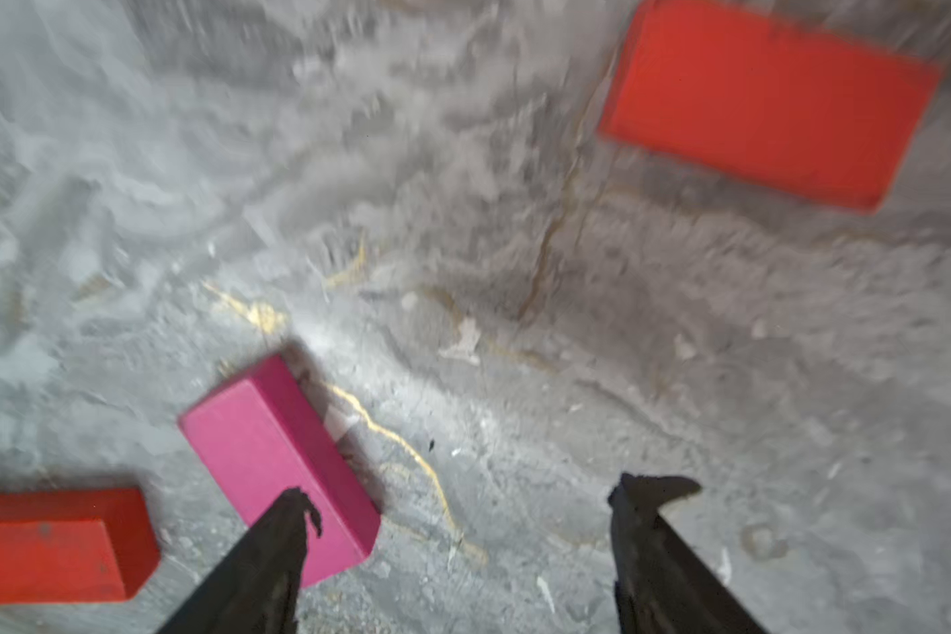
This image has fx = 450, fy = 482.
Question for the scene: gripper goes 4.2 cm ahead in its facing direction — is the red block @ [46, 545] still beyond it? Answer yes or no. No.
How far should the hand move laterally to line up with the pink block @ [261, 442]? 5.5 cm to the left.
What's the planar correction from the current tool axis to the red block @ [46, 545]? 12.8 cm to the left / 4.7 cm down.
Teleop check — nudging the hand 1 cm forward, would it still be short of the pink block @ [261, 442]? Answer yes or no. Yes.
